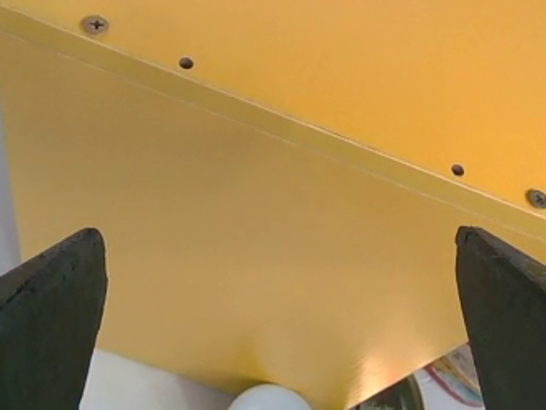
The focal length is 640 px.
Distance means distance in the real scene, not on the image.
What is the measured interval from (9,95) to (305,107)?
117mm

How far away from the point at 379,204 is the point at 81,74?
0.392ft

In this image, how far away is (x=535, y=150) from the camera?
0.24m

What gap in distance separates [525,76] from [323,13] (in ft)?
0.29

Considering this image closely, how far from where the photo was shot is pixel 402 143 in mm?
223

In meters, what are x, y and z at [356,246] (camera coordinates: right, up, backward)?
(0.036, -0.018, -0.275)

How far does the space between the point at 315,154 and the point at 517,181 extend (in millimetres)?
74

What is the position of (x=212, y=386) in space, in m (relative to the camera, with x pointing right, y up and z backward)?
(-0.047, -0.140, -0.505)

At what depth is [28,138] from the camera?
10.55 inches

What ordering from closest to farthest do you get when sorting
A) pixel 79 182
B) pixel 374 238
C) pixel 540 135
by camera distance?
pixel 540 135, pixel 374 238, pixel 79 182

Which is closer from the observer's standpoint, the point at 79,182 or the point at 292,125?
the point at 292,125

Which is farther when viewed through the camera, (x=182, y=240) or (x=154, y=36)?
(x=182, y=240)

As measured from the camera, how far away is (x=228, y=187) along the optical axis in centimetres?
26.1

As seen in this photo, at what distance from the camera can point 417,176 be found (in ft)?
0.73

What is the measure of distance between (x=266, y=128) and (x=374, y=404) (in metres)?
0.34

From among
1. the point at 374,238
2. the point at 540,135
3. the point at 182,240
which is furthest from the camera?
the point at 182,240

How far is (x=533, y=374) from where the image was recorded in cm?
10.4

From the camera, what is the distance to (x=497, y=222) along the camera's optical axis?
0.23 metres

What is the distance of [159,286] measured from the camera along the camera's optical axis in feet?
1.20

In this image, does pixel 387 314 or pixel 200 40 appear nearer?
pixel 200 40

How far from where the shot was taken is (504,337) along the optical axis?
117 mm

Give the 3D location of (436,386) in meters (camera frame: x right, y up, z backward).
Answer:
(0.144, -0.158, -0.564)

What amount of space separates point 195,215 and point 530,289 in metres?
0.20
